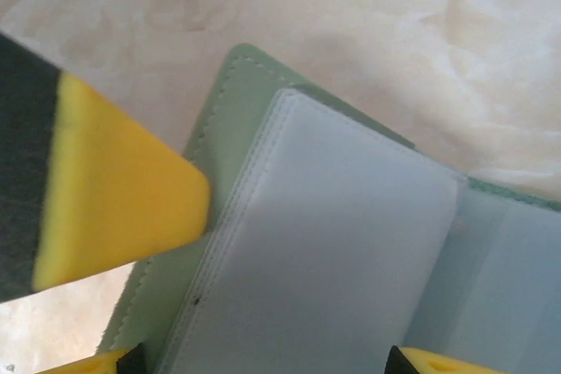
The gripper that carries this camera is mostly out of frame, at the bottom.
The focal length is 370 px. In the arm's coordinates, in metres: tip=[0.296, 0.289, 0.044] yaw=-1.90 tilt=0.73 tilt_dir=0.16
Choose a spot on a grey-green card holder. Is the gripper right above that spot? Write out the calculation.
Grey-green card holder: at (244, 102)
Where the gripper would land: (265, 366)
Error right in the image ≈ 0.001 m
Error up in the image ≈ 0.065 m
Image right, in the arm's axes = (cos(yaw), sin(yaw)) = (cos(-1.90), sin(-1.90)) = (-0.323, -0.946)
Image up, in the arm's axes = (-sin(yaw), cos(yaw)) = (0.946, -0.323)
Move = error right × image right + error up × image up = 0.001 × (-0.323, -0.946) + 0.065 × (0.946, -0.323) = (0.061, -0.022) m
Goal = tip + move = (0.296, 0.289) + (0.061, -0.022) = (0.357, 0.267) m
Length of the move = √(0.061² + (-0.022)²) = 0.065 m
Lined up (within 0.02 m)? 0.065 ≥ 0.02, so no
